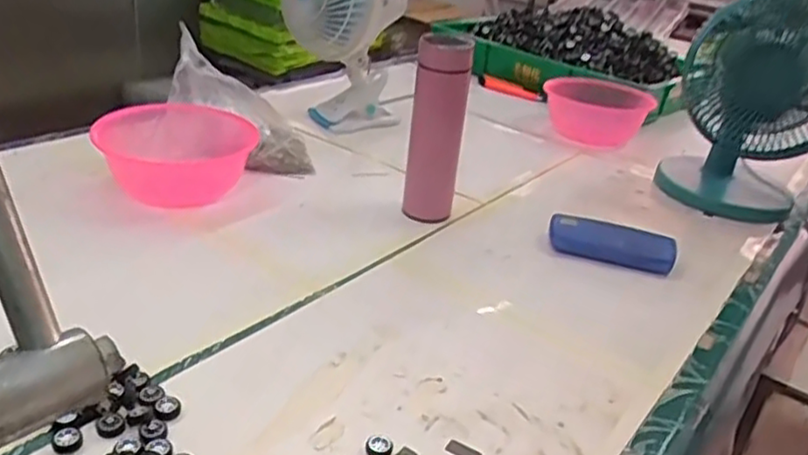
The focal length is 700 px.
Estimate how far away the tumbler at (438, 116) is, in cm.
86.0
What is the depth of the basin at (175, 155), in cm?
93.4
